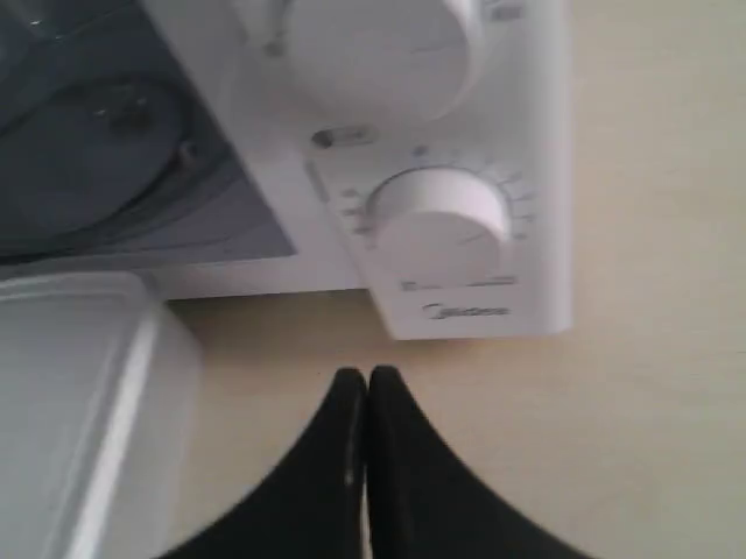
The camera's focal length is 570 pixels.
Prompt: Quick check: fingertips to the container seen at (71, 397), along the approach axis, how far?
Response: 12.4 cm

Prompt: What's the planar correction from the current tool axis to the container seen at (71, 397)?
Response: 13.4 cm left, 7.9 cm down

